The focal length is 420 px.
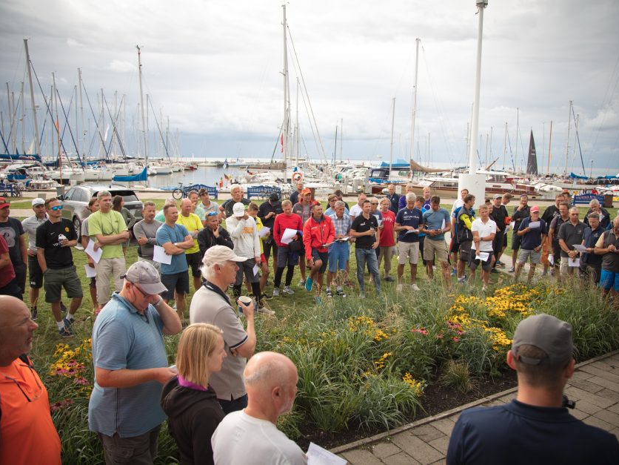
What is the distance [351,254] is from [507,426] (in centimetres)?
1060

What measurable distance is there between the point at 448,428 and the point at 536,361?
2765 mm

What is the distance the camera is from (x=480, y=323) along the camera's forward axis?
599 centimetres

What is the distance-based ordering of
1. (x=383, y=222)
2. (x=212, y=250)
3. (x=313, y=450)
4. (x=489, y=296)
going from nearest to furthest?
(x=313, y=450) → (x=212, y=250) → (x=489, y=296) → (x=383, y=222)

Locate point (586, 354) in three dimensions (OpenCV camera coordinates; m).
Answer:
(3.96, 1.75, 6.05)

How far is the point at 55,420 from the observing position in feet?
12.1

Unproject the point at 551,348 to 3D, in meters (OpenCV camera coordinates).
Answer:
(1.10, 0.53, 1.92)

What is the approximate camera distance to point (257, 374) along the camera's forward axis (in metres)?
2.10

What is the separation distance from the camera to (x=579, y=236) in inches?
351

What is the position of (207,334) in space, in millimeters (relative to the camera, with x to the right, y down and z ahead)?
(-601, 603, 2503)

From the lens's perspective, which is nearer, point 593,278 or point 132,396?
point 132,396

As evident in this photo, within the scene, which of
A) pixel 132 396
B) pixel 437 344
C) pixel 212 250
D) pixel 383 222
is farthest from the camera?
pixel 383 222

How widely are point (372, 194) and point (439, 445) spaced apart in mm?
28024

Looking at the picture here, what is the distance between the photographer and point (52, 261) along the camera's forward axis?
6.61m

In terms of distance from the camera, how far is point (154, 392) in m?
2.98

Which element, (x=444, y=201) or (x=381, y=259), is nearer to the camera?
(x=381, y=259)

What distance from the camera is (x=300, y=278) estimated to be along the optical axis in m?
10.1

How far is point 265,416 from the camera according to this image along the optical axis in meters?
2.08

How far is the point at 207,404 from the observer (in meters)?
2.44

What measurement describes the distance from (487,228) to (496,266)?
2.63m

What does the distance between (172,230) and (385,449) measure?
4.70 meters

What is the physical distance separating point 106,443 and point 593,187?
5076 centimetres

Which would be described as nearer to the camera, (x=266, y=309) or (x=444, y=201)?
(x=266, y=309)
